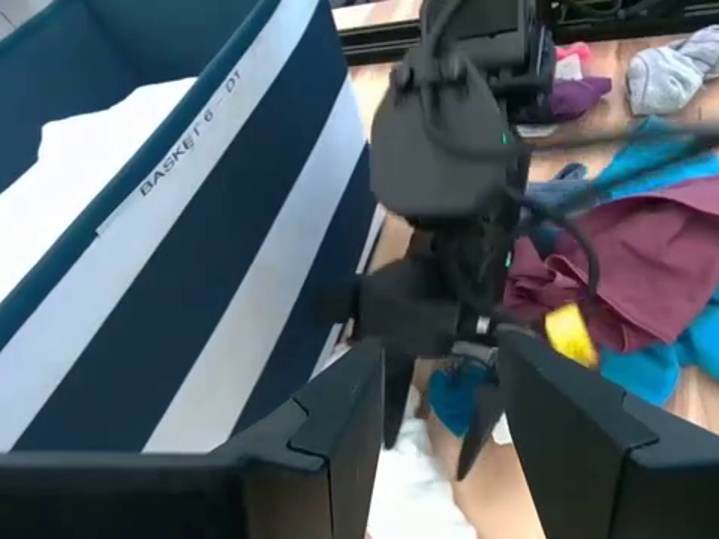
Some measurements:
nearer the camera? the surface at (x=694, y=348) or the surface at (x=30, y=436)
The surface at (x=30, y=436).
Tell me how far it is between the surface at (x=694, y=348) and the surface at (x=84, y=190).
Approx. 16.5 inches.
The surface at (x=186, y=107) — depth?
Approx. 9.6 inches.
Please tell me the depth of the surface at (x=162, y=50) as seen from the camera.
Approx. 18.2 inches.
What's the range from the camera to the surface at (x=274, y=418)?
Approx. 2.7 inches.
the surface at (x=84, y=190) or the surface at (x=238, y=102) nearer to camera
The surface at (x=238, y=102).
